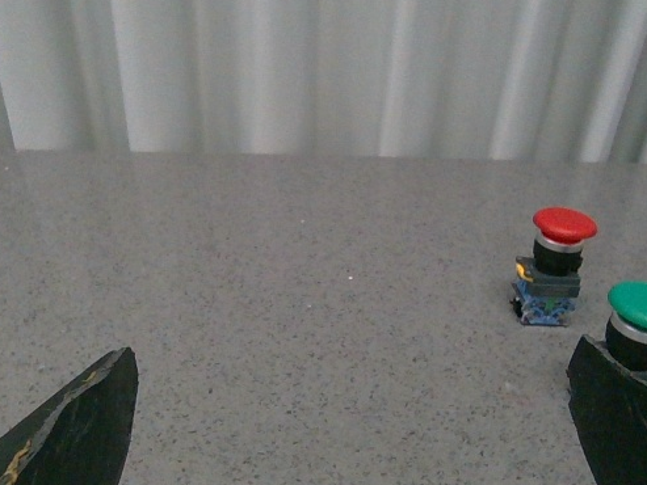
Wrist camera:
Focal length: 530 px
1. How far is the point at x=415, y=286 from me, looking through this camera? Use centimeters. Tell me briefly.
The depth is 40.9 cm.
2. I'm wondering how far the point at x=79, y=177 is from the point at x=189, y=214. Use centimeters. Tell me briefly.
roughly 17.6 cm
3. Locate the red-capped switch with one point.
x=558, y=262
